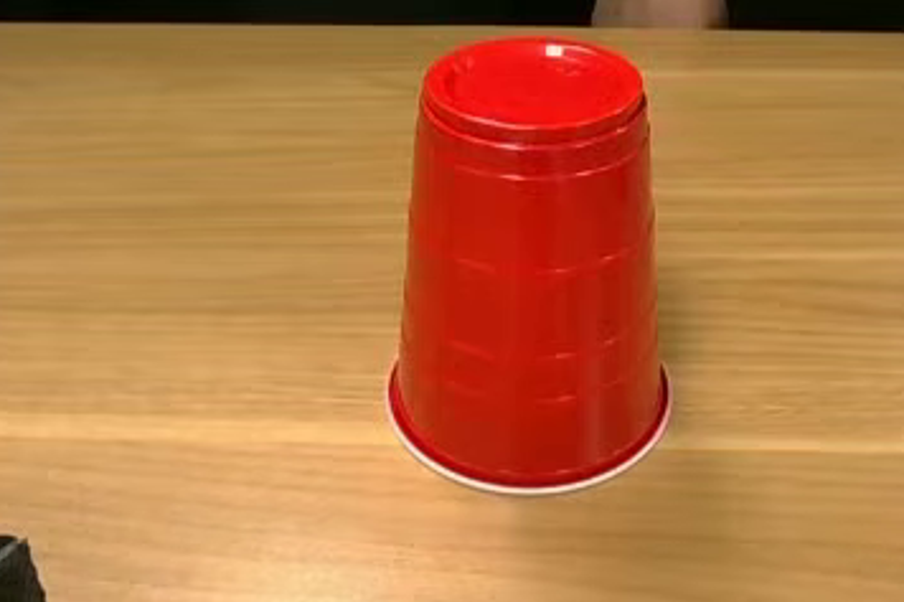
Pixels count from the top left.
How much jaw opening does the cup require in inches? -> That'd be about 2.8 in.
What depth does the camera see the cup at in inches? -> It's 11.2 in away.
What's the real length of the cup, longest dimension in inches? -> Around 5.3 in long.
